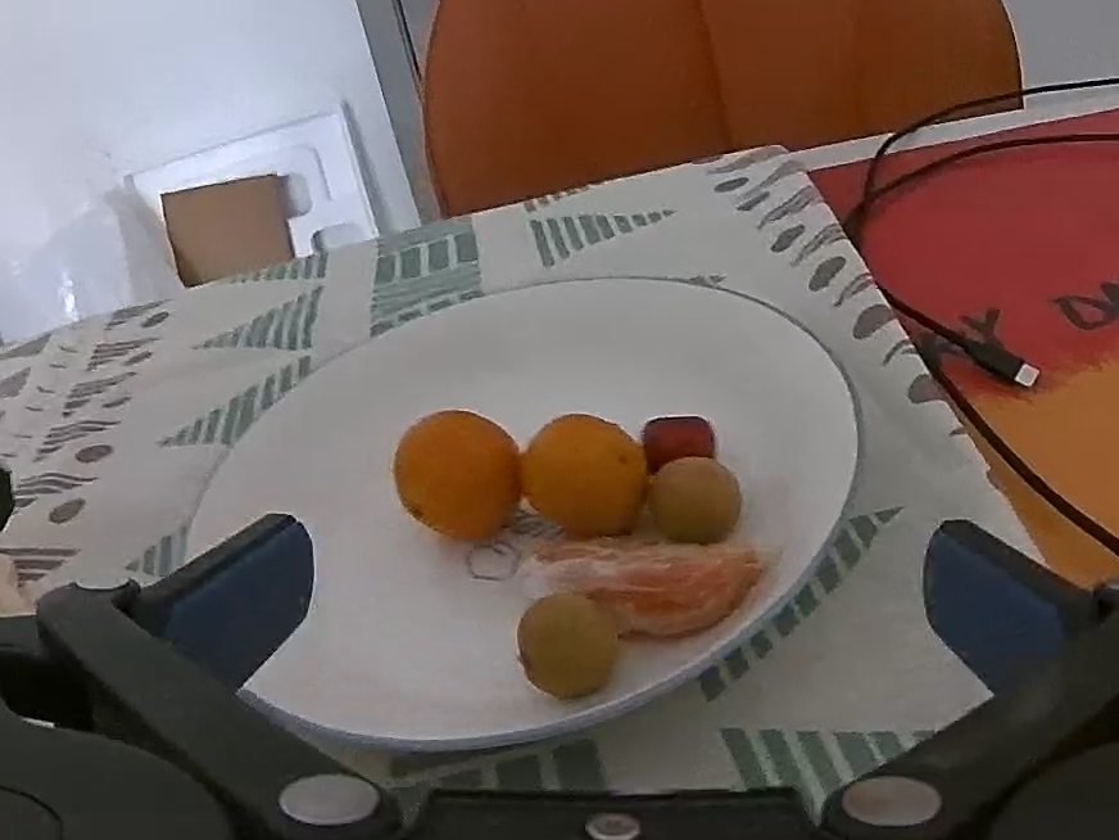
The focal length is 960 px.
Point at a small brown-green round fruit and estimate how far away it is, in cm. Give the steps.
Pixel: (569, 644)
Edge pixels: (517, 647), (619, 647)
Apparent span = 619 - 517 = 102 px
Physical span ≈ 2.4 cm
Distance = focal length · physical span / apparent span = 960 · 2.4 / 102 = 22.6 cm
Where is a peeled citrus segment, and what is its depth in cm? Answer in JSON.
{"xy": [662, 582], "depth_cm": 23.9}
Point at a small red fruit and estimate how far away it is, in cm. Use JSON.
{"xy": [678, 439], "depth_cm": 28.9}
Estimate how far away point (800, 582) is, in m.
0.213
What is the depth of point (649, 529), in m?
0.279
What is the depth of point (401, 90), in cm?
167.5
